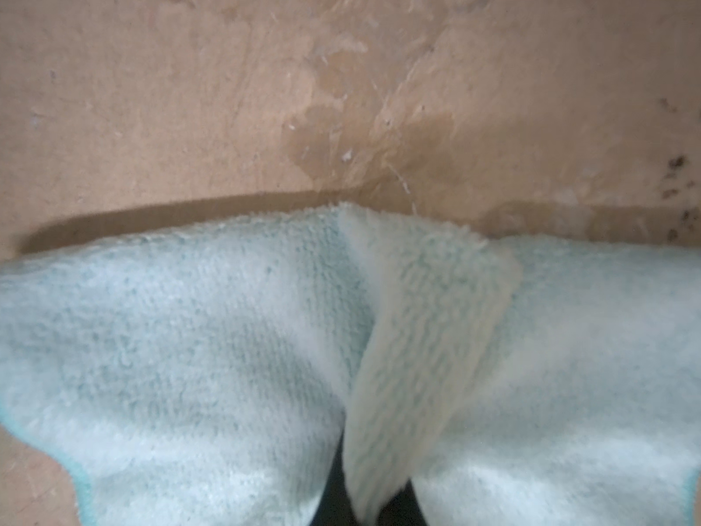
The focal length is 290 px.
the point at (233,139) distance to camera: 88 millimeters
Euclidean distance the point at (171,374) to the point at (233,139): 65 millimeters
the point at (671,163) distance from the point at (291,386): 133 millimeters
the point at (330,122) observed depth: 87 millimeters
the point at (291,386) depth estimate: 87 millimeters
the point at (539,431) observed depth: 88 millimeters
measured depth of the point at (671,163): 87 millimeters
